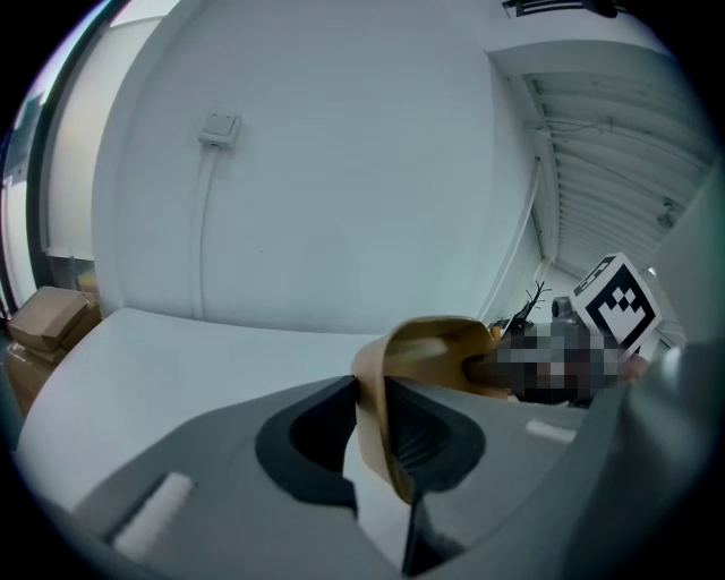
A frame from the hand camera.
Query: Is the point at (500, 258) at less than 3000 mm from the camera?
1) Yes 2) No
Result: 1
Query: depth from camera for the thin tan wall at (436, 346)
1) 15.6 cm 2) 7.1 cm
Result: 1
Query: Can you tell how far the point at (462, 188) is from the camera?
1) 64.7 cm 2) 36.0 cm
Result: 1
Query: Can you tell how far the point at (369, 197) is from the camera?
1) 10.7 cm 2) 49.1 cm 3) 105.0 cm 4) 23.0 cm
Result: 2
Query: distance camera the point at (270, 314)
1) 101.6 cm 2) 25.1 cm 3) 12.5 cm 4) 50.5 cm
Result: 4
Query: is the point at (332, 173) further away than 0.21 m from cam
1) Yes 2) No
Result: 1
